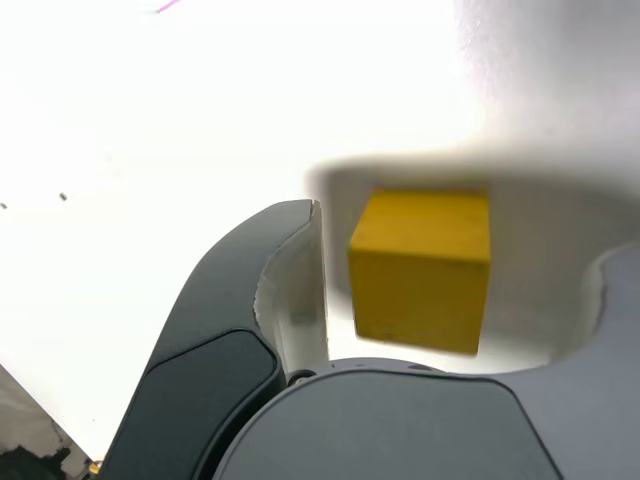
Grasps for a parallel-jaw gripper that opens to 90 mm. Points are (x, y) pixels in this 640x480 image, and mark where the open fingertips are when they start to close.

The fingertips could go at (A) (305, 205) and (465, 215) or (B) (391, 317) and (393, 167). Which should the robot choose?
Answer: B

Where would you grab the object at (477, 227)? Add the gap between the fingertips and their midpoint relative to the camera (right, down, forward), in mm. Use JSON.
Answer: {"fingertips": [[341, 247], [518, 263]], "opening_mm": 65, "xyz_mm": [40, 5, 147]}

